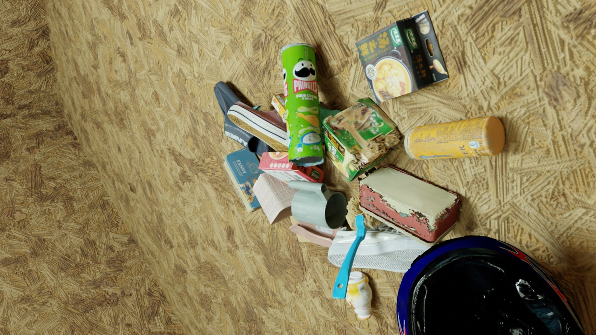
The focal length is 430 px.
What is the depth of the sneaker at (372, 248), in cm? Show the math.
Edges: (332, 239), (427, 249)
Actual size across the line of sight ≈ 19.4 cm
Apparent size = √((427 − 332)² + (249 − 239)²) = 96 px
Distance = focal length × actual size / apparent size = 430 × 19.4 / 96 = 86.9 cm
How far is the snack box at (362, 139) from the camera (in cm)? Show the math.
Edges: (329, 159), (387, 115)
Actual size across the line of sight ≈ 13.8 cm
Apparent size = √((387 − 329)² + (159 − 115)²) = 73 px
Distance = focal length × actual size / apparent size = 430 × 13.8 / 73 = 81.3 cm
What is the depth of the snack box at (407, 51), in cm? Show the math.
Edges: (364, 71), (438, 43)
Actual size across the line of sight ≈ 13.2 cm
Apparent size = √((438 − 364)² + (71 − 43)²) = 79 px
Distance = focal length × actual size / apparent size = 430 × 13.2 / 79 = 71.8 cm
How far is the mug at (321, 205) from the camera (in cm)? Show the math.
Edges: (292, 199), (347, 211)
Actual size across the line of sight ≈ 12.7 cm
Apparent size = √((347 − 292)² + (211 − 199)²) = 56 px
Distance = focal length × actual size / apparent size = 430 × 12.7 / 56 = 97.5 cm
